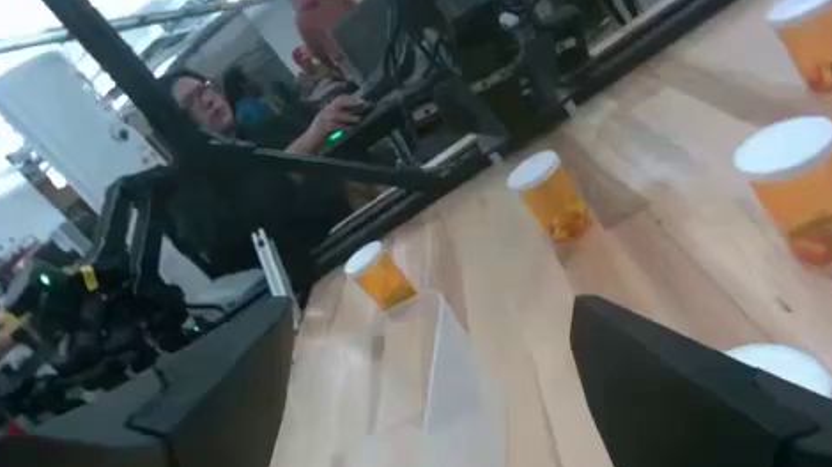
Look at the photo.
I need to line up with the white cap at (x=792, y=145). How far sideways? Round it. 8 in right
How much approach distance remains between the fingertips and the white cap at (x=792, y=145)? Round it. 7 in
